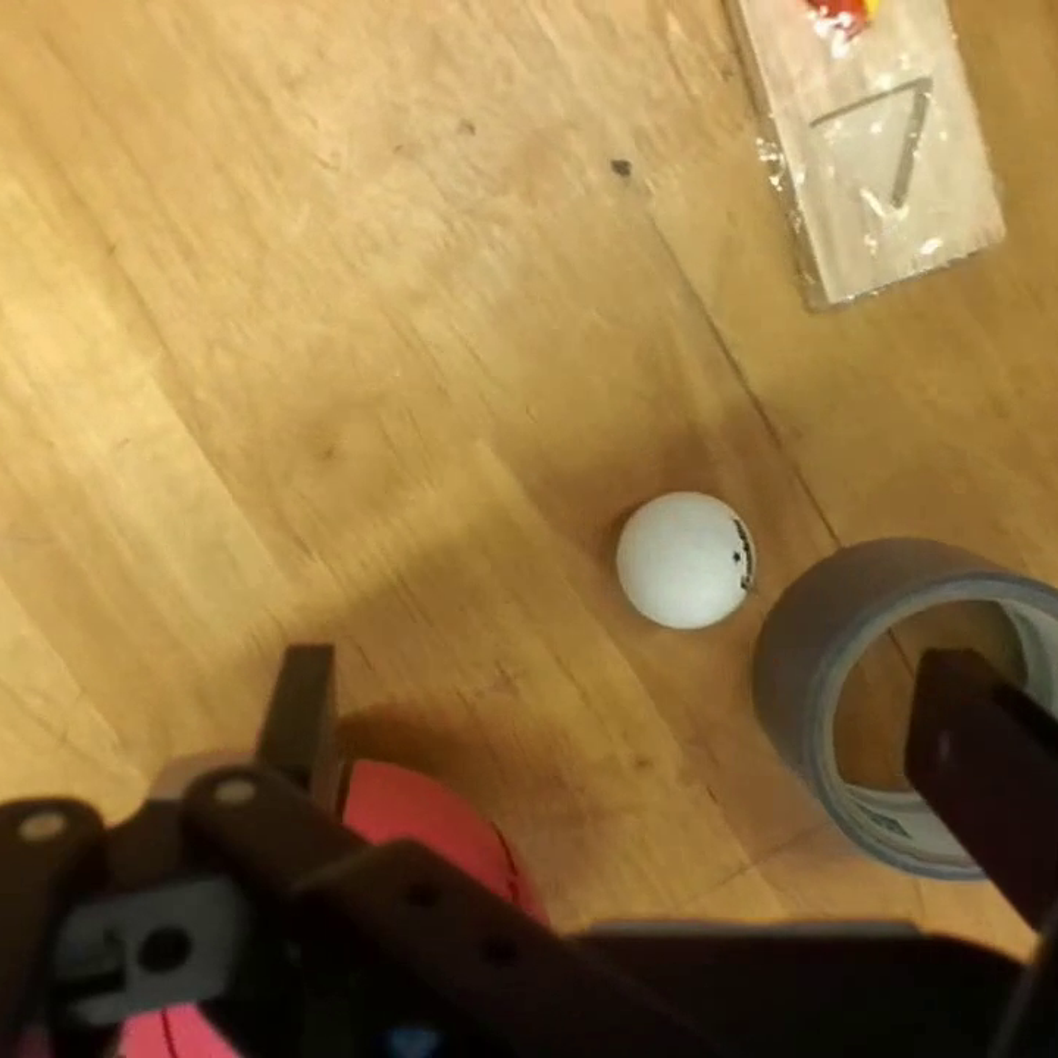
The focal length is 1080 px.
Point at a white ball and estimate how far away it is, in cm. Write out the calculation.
Location: (684, 560)
Endpoints: (614, 560), (756, 560)
Apparent span = 756 − 614 = 142 px
Actual span ≈ 4.0 cm
Depth = focal length × actual span / apparent span = 1080 × 4.0 / 142 = 30.4 cm
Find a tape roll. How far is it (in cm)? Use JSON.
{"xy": [792, 663], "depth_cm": 31.0}
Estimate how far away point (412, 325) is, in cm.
32.6
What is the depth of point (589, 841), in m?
0.354
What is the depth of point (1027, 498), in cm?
33.3
